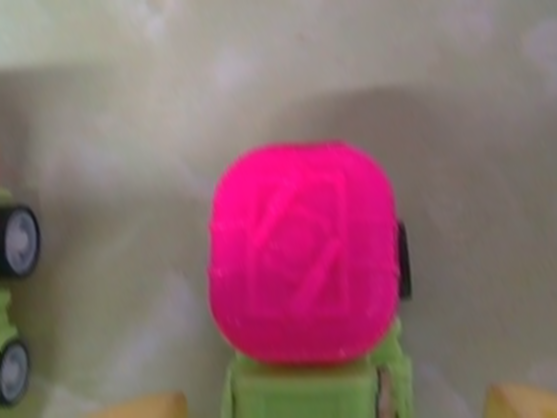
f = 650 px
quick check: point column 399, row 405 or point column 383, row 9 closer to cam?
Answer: Point column 399, row 405
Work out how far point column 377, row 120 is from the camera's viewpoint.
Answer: 11.6 cm
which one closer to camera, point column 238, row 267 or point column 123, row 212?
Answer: Point column 238, row 267
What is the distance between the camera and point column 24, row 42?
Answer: 12.5 cm
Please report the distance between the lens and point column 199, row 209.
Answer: 11.9 cm
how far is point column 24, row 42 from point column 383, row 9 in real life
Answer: 6.9 cm
